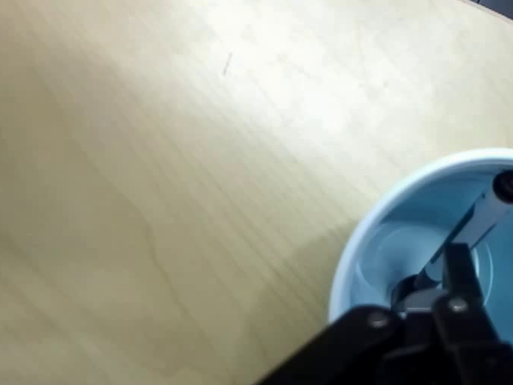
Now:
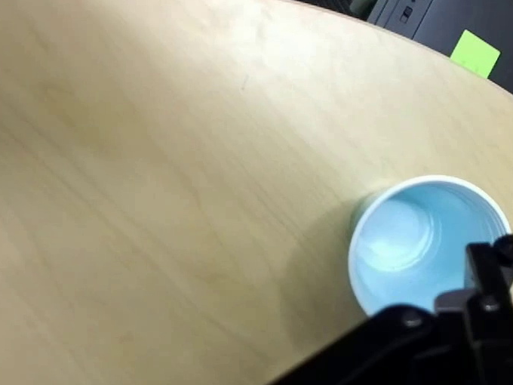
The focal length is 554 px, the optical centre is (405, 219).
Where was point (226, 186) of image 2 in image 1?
[198, 222]
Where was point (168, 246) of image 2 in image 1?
[105, 317]
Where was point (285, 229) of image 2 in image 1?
[290, 287]
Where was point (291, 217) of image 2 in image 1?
[299, 268]
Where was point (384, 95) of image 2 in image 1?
[436, 83]
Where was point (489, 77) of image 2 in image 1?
out of view
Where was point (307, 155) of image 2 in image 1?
[323, 172]
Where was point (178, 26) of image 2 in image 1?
out of view
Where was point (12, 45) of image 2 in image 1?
out of view
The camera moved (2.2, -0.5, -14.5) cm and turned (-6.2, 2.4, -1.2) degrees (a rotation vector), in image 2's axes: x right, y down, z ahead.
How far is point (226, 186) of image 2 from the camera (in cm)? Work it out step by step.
Same point in image 1: (198, 222)
Lens distortion: small
Without the rotation = (198, 222) rotated by (6.2, -2.4, 1.2) degrees = (170, 157)
Shift in x = 170 − 226 = -56 px
Pixels from centre = 170 − 405 = -235 px
Depth = (focal length × move right − pixels from centre × move ahead) ÷ shift = (554 × 2.2 − (-235) × (-14.5)) ÷ (-56) = (1218.8 − 3407.5) ÷ (-56) = -2188.7 ÷ (-56) = 39.1 cm
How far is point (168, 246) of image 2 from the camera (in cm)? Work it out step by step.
Same point in image 1: (105, 317)
Lens distortion: small
Without the rotation = (105, 317) rotated by (6.2, -2.4, 1.2) degrees = (77, 251)
Shift in x = 77 − 168 = -91 px
Pixels from centre = 77 − 405 = -328 px
Depth = (focal length × move right − pixels from centre × move ahead) ÷ shift = (554 × 2.2 − (-328) × (-14.5)) ÷ (-91) = (1218.8 − 4756) ÷ (-91) = -3537.2 ÷ (-91) = 38.9 cm
